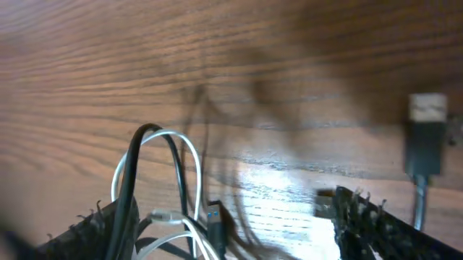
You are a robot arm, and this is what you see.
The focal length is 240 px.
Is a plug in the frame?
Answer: yes
